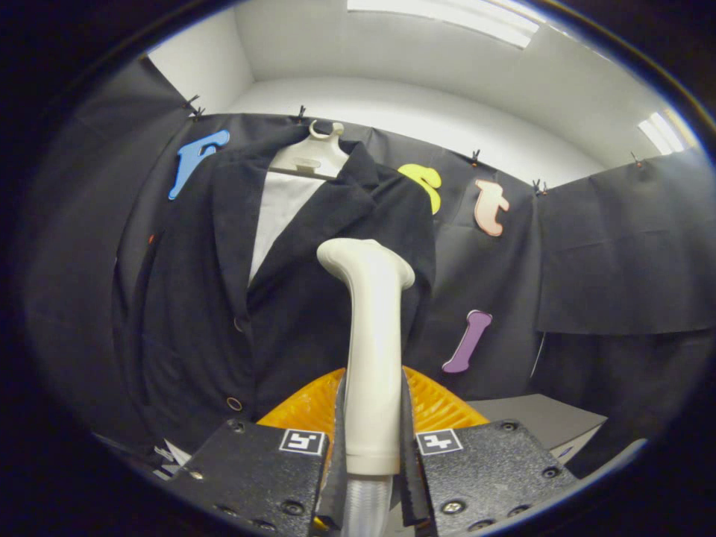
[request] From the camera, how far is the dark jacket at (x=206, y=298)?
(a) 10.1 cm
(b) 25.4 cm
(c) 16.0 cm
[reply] b
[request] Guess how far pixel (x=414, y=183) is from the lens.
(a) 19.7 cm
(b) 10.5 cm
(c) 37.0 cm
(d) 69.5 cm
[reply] c
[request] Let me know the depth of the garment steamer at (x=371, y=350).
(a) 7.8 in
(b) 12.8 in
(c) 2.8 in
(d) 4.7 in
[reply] d
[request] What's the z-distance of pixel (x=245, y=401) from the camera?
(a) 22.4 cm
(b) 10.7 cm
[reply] a
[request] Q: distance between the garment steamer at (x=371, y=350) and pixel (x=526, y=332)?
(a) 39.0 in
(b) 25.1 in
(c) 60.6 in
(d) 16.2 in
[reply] a
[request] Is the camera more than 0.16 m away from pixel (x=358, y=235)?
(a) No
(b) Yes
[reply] b
